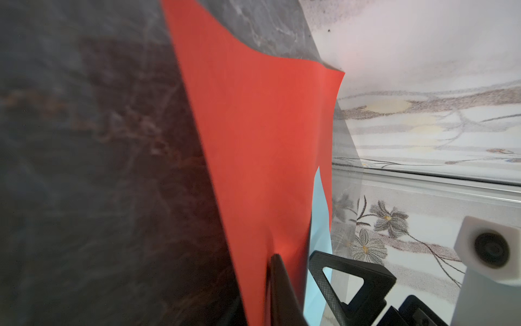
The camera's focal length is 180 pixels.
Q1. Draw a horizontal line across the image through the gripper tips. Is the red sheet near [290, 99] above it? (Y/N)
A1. Y

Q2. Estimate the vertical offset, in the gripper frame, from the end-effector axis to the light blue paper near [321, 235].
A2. down 57 millimeters

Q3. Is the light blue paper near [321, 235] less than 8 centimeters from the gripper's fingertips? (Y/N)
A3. N

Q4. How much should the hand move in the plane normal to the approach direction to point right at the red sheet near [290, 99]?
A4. right 14 millimeters, then up 71 millimeters

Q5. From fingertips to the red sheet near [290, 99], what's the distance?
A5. about 84 millimeters

